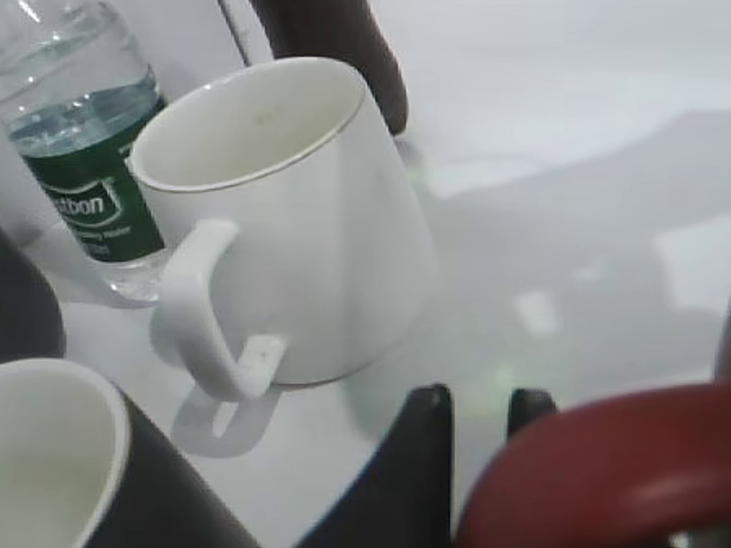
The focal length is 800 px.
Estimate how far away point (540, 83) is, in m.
0.40
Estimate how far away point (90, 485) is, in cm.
19.8
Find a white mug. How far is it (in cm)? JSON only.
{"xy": [289, 217], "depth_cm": 23.6}
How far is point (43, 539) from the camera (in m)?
0.21
